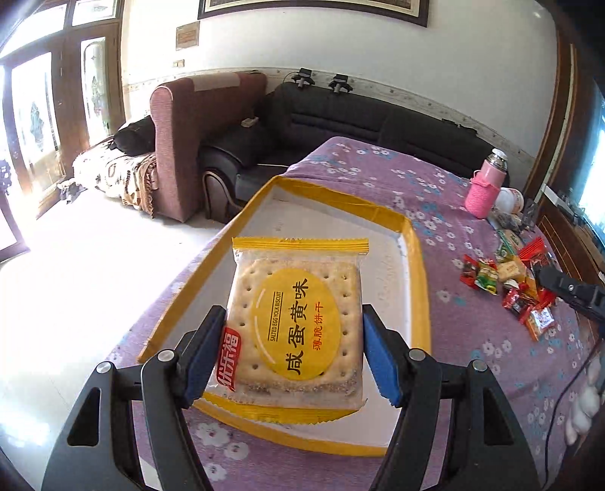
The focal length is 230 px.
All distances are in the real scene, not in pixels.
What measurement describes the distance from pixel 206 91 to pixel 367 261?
127.5 cm

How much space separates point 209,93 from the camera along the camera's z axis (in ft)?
3.428

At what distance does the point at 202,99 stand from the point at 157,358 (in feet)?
4.472

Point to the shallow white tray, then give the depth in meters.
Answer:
(401, 227), 0.330 meters

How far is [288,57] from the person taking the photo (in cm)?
136.3

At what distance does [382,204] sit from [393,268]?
0.161 metres

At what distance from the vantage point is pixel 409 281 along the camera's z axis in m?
0.274

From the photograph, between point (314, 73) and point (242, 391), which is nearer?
point (242, 391)

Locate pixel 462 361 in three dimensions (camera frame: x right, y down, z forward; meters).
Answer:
(0.207, 0.137, 0.199)

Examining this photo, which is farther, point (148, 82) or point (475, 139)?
point (148, 82)

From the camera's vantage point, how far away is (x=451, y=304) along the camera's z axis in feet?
0.857

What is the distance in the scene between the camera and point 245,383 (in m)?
0.088

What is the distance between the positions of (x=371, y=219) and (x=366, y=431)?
11.37 inches

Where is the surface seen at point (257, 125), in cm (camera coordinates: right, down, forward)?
(-23.0, -83.7, 142.7)

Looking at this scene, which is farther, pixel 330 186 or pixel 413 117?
pixel 413 117

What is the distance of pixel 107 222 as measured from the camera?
1.387 m

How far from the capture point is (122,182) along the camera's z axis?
1.331m

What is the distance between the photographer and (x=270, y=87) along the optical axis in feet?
5.170

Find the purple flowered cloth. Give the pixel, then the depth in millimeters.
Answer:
[446, 228], 388 millimeters
